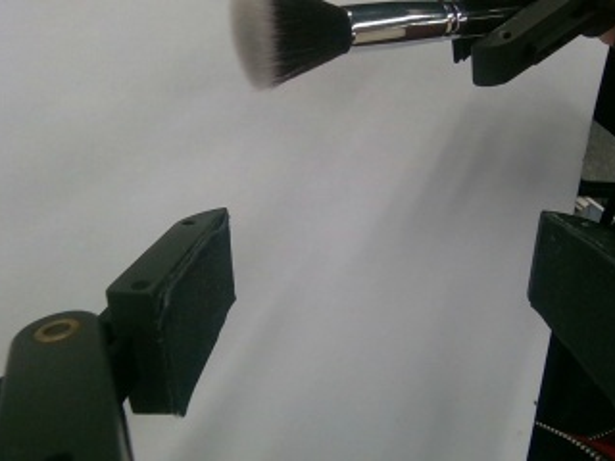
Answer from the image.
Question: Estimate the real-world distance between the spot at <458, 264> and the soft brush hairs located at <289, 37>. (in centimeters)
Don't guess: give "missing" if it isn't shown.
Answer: 16.7 centimetres

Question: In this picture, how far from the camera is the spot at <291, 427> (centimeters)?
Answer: 17.2 centimetres

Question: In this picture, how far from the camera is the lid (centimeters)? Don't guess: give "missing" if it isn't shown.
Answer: missing

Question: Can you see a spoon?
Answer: No

